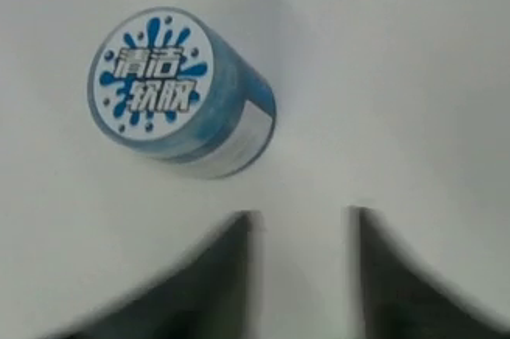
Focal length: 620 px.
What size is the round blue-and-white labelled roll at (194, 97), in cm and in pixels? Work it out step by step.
Real size ≈ 9.0 cm
Endpoints: (98, 50), (271, 136)
Apparent size = sqrt((271 - 98)^2 + (136 - 50)^2) = 193 px
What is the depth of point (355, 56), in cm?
31.2
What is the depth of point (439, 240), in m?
0.280
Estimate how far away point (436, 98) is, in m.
0.296
